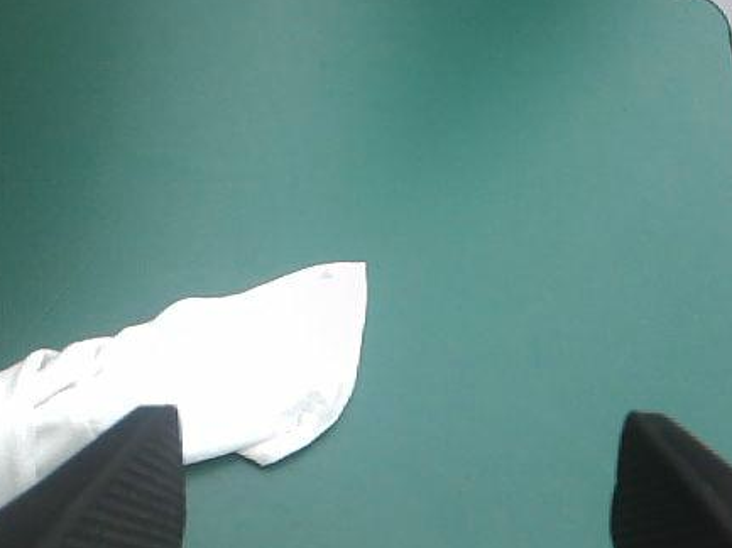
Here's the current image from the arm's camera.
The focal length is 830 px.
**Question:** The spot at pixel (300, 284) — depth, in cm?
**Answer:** About 45.4 centimetres.

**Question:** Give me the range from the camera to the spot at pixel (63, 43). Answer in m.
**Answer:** About 0.529 metres.

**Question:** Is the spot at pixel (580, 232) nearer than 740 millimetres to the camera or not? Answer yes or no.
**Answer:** Yes.

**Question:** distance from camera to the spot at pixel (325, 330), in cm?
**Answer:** About 44.7 centimetres.

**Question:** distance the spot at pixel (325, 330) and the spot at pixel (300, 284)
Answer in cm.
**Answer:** About 2.9 centimetres.

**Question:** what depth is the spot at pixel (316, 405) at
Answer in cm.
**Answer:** About 44.0 centimetres.

